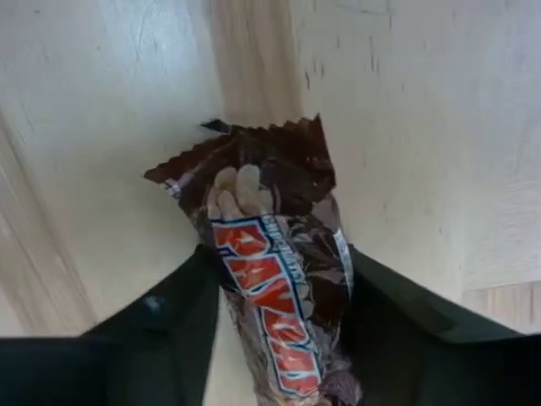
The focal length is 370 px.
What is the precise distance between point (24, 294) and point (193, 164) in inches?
2.96

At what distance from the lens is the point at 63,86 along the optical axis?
9.0 cm

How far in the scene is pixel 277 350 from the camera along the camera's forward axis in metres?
0.087

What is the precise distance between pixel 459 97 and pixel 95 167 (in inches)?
3.91

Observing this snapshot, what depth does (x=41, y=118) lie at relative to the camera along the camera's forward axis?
0.092 meters

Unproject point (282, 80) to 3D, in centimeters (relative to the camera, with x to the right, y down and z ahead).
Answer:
(0.3, -3.1, 9.3)

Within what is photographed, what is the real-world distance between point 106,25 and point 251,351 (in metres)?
0.088

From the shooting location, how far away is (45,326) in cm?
11.6

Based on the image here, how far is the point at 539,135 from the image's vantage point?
0.105 meters

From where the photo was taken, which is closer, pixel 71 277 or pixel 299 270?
pixel 299 270

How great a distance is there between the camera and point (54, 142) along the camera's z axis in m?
0.095

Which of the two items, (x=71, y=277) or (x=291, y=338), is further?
(x=71, y=277)

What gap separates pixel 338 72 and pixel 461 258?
7.0 cm

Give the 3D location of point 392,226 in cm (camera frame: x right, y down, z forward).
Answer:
(3.6, 0.7, 11.2)

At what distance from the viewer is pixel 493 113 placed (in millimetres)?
101

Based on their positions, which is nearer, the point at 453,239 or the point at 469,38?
the point at 469,38

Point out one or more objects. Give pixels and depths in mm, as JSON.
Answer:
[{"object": "red label", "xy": [277, 265], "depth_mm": 83}]

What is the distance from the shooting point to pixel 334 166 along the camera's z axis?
10.2 centimetres
